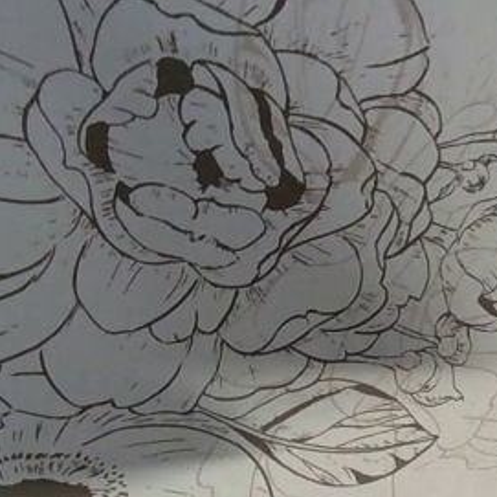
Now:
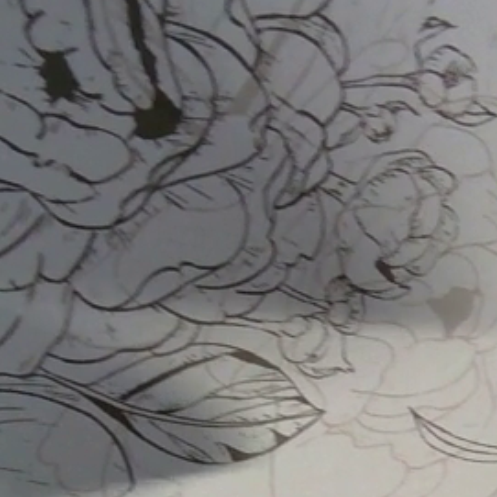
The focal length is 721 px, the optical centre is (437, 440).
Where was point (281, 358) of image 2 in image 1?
[397, 389]
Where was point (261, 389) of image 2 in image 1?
[380, 418]
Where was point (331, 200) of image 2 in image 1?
[434, 247]
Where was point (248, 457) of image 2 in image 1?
[372, 480]
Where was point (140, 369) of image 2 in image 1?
[277, 404]
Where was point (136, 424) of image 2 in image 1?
[275, 452]
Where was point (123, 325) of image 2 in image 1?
[262, 366]
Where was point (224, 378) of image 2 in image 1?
[348, 409]
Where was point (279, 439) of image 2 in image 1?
[398, 463]
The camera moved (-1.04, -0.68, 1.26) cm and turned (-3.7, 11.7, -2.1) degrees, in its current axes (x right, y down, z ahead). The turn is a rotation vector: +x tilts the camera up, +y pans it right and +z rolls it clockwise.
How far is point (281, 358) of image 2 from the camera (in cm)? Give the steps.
Match in image 1: (397, 389)
Lens distortion: small
Corrected for the turn = (397, 389) rotated by (3.7, -11.7, 2.1) degrees = (248, 335)
Parallax in x = 248 - 281 = -33 px
Pixels from centre = 248 - 437 = -189 px
Depth = (focal length * move right - pixels from centre * move ahead) / parallax = (721 * (-1.04) - (-189) * 1.26) / (-33) = (-749.84 - (-238.14)) / (-33) = -511.7 / (-33) = 15.5 cm
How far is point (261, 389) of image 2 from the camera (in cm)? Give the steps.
Match in image 1: (380, 418)
Lens distortion: small
Corrected for the turn = (380, 418) rotated by (3.7, -11.7, 2.1) degrees = (228, 364)
Parallax in x = 228 - 261 = -33 px
Pixels from centre = 228 - 437 = -209 px
Depth = (focal length * move right - pixels from centre * move ahead) / parallax = (721 * (-1.04) - (-209) * 1.26) / (-33) = (-749.84 - (-263.34)) / (-33) = -486.5 / (-33) = 14.7 cm
